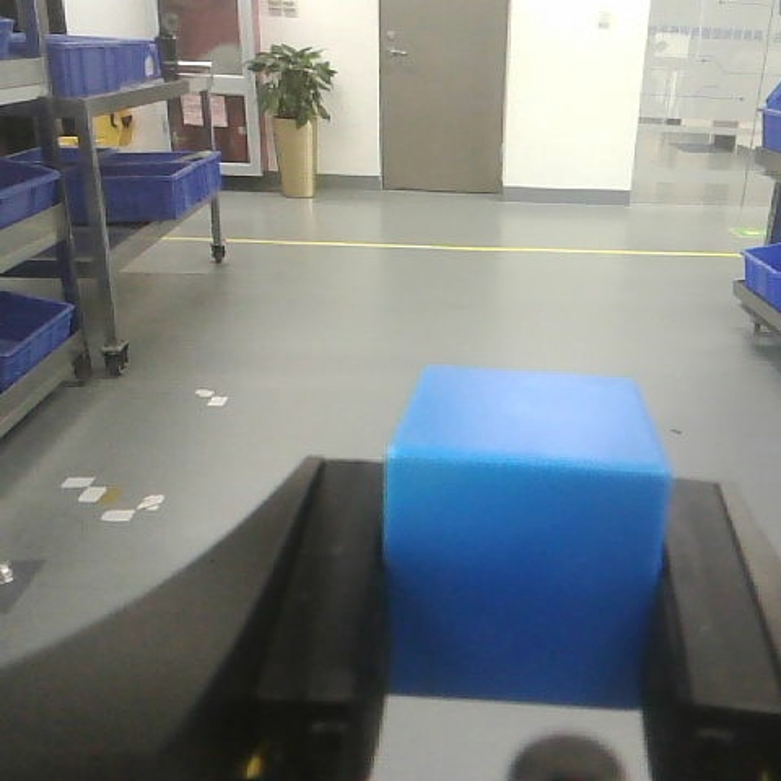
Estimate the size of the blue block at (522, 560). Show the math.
Physical size ≈ 4.3 cm
Edges: (513, 701), (535, 373)
Apparent size = √((535 - 513)² + (701 - 373)²) = 329 px
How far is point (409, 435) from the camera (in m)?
0.094
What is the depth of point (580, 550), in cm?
9.3
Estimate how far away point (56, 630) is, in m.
1.576
